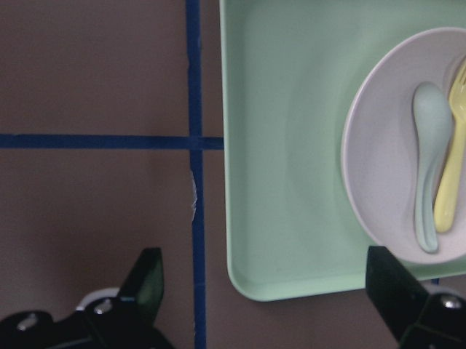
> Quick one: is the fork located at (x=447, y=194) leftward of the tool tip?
no
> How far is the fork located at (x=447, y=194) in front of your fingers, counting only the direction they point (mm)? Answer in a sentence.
Along the gripper's pointing direction, the fork located at (x=447, y=194) lies ahead of the fingertips by 149 millimeters.
